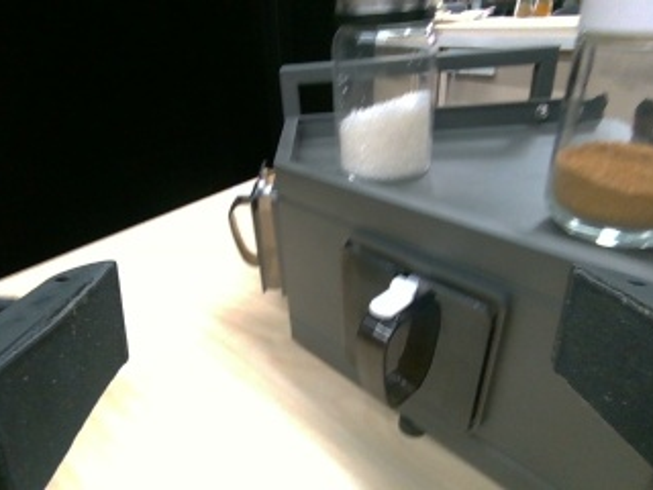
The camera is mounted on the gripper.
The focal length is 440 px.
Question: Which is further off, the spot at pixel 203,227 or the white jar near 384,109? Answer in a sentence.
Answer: Of the spot at pixel 203,227 and the white jar near 384,109, the one with the larger depth is the spot at pixel 203,227.

